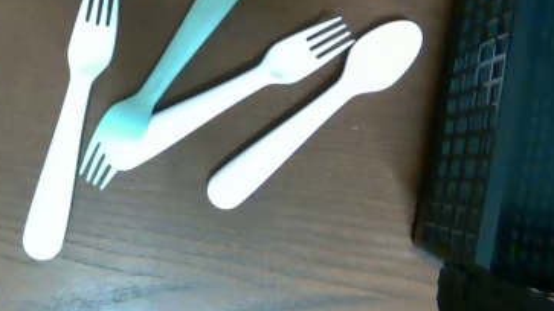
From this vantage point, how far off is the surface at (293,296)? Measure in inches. About 11.9 inches.
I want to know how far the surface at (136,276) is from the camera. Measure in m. Roughly 0.283 meters.
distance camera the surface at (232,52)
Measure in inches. Looks like 11.7 inches.
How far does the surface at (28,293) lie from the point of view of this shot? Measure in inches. Somewhere near 10.6 inches.
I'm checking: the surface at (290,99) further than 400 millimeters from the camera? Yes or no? no
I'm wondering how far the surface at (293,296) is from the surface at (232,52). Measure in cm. It comes to 14.9 centimeters.
